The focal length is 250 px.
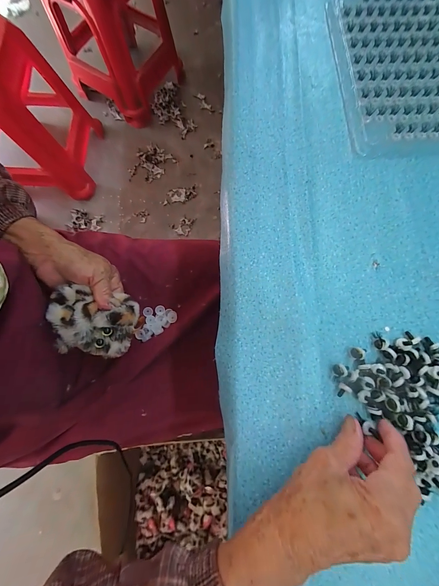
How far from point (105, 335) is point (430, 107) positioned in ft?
1.696

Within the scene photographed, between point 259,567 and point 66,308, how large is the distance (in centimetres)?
29.4

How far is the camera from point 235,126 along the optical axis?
12.03 inches

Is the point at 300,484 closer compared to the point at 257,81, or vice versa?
the point at 300,484

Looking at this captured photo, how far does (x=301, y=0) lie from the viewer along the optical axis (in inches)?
13.00

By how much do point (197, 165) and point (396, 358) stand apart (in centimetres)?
108.7

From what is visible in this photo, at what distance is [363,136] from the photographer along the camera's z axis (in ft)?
1.006

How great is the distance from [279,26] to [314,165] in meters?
0.223

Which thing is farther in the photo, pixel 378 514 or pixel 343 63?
pixel 343 63

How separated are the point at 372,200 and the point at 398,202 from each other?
0.032m

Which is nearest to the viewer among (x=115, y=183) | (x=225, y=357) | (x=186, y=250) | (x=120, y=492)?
(x=225, y=357)

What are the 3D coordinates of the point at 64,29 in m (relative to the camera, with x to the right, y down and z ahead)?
(-0.619, -1.050, 0.887)

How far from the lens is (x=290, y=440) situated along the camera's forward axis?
270 millimetres

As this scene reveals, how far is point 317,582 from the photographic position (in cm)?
26.4

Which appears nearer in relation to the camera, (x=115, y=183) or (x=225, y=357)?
(x=225, y=357)

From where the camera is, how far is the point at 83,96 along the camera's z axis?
1.142 metres

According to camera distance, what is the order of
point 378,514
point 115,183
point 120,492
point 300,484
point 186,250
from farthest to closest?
point 115,183
point 120,492
point 186,250
point 300,484
point 378,514

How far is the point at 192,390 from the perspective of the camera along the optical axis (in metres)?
0.405

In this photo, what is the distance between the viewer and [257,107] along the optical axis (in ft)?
1.001

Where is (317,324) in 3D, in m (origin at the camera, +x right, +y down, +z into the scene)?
(0.106, 0.032, 0.280)

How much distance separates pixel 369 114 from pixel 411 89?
0.074 m

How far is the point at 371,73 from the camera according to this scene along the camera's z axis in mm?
311

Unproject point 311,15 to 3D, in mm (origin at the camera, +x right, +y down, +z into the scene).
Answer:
(134, -406, 326)
